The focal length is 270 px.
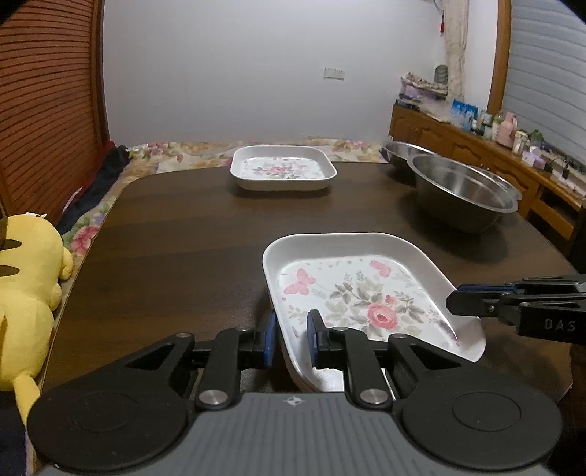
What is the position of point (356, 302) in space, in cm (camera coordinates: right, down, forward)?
(4.3, 3.4, 19.2)

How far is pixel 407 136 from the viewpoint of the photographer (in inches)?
75.72

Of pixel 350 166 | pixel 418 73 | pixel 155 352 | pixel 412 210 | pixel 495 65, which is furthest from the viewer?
pixel 418 73

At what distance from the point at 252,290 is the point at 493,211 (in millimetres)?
268

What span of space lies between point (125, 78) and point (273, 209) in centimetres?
201.4

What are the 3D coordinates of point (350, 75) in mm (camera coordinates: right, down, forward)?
(423, -1417, 1792)

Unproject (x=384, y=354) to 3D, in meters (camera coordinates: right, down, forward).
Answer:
(0.031, 0.036, 0.091)

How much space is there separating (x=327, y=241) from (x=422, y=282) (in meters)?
0.09

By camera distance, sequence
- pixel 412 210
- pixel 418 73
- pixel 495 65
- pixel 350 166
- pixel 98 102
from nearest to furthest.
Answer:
pixel 412 210, pixel 350 166, pixel 98 102, pixel 495 65, pixel 418 73

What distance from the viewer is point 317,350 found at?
10.1 centimetres

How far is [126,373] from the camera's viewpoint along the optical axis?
62 millimetres

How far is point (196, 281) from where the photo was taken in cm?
21.5

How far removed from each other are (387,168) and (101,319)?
477 millimetres

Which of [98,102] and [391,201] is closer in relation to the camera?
[391,201]

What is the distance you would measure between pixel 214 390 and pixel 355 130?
7.769 feet

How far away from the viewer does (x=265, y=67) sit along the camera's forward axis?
64.37 inches

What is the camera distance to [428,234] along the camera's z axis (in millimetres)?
296

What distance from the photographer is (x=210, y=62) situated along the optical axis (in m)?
1.50

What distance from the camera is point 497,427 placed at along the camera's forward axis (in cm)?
3.9

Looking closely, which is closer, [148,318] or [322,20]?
[148,318]

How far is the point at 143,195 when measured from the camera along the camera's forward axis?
0.33 metres

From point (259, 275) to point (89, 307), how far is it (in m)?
0.15
